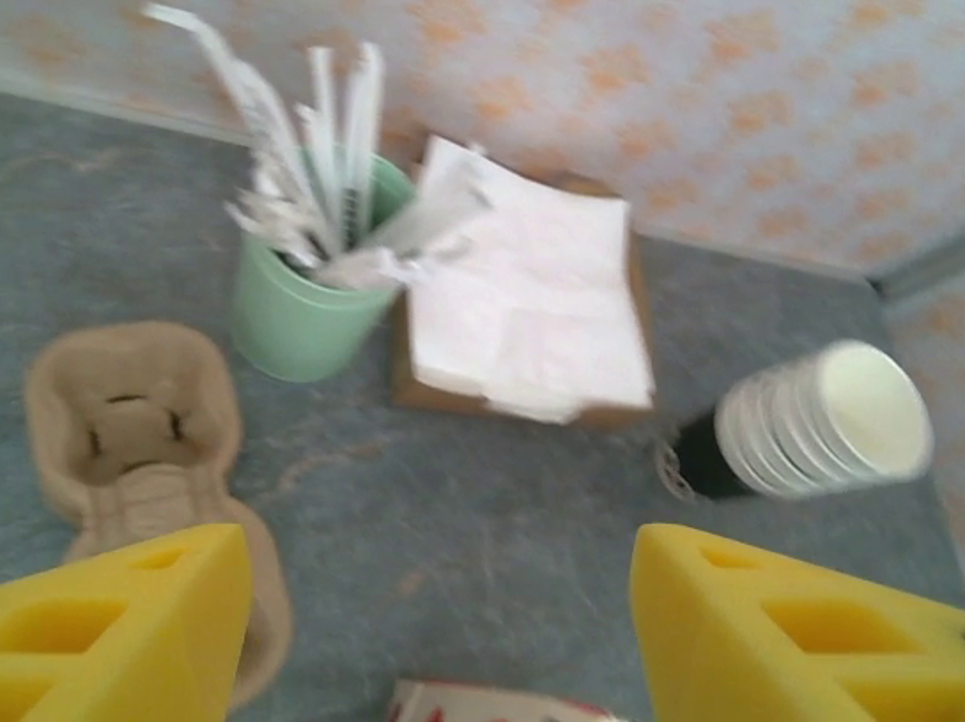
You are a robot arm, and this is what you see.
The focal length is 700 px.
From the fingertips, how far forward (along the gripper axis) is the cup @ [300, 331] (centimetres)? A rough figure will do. 32
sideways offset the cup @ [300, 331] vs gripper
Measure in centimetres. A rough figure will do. left: 9
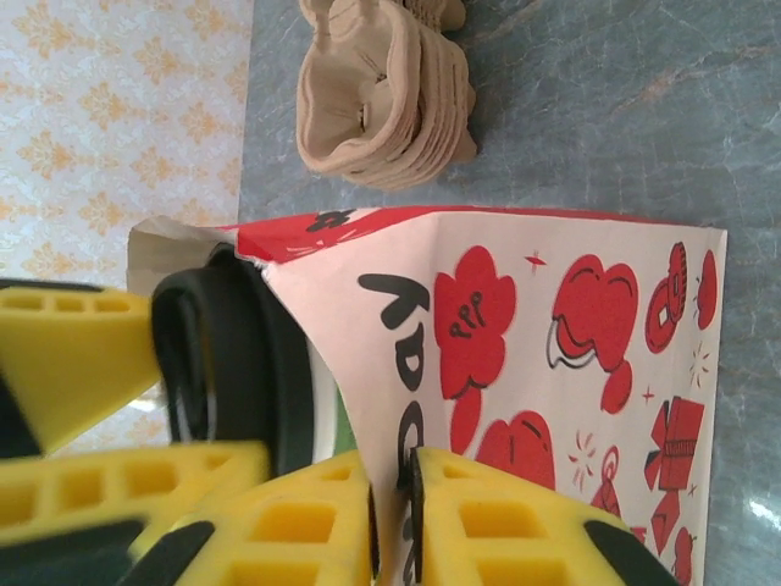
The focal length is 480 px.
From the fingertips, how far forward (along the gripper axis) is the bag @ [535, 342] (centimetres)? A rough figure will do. 5
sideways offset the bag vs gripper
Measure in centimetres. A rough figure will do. right: 4
